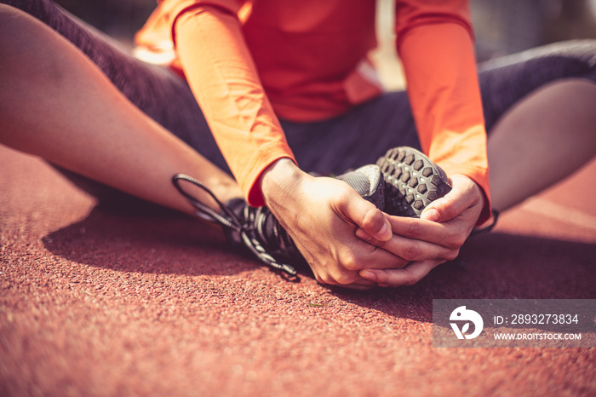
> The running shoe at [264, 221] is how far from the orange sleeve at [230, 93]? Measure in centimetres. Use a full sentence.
From the orange sleeve at [230, 93] to the running shoe at [264, 221] it is 14.6 cm.
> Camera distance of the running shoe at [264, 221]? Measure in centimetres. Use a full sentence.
In camera coordinates, the running shoe at [264, 221] has a depth of 47.6 cm.
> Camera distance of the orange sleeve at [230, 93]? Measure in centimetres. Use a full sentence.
The distance between the lens and the orange sleeve at [230, 93] is 45.0 cm.
